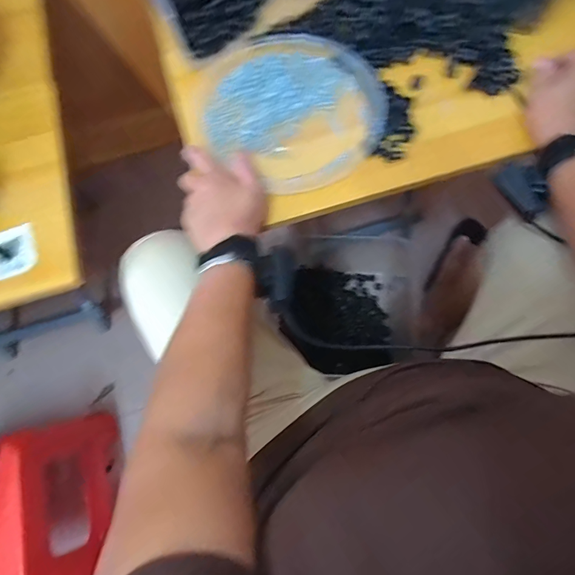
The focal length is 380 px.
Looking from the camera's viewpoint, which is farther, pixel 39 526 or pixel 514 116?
pixel 39 526

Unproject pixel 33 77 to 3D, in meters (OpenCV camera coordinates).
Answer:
(-0.345, -0.285, 0.522)

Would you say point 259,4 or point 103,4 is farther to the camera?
point 103,4

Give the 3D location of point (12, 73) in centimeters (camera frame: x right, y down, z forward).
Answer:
(-37.0, -28.8, 51.7)

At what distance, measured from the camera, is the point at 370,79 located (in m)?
0.495

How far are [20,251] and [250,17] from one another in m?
0.434

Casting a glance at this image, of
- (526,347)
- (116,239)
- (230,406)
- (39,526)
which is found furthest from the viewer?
(116,239)

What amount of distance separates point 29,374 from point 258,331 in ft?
2.478

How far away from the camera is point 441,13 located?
1.695 ft

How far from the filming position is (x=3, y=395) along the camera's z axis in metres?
0.913

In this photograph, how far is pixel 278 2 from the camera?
0.542m

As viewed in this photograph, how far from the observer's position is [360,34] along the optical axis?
514 millimetres

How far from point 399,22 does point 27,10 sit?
0.540 meters

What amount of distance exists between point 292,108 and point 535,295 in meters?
0.375

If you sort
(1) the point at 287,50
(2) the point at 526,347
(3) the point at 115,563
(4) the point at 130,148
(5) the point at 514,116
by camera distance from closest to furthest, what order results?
(3) the point at 115,563 → (2) the point at 526,347 → (5) the point at 514,116 → (1) the point at 287,50 → (4) the point at 130,148

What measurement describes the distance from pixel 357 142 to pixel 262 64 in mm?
168

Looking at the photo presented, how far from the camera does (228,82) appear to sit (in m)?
0.502

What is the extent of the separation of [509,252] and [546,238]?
0.163 ft

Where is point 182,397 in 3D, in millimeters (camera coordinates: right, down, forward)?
(-74, 78, 273)

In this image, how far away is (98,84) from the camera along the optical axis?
0.786 m

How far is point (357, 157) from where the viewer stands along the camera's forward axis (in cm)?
47.0

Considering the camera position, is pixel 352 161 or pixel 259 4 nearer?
pixel 352 161

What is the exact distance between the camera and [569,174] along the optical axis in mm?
398
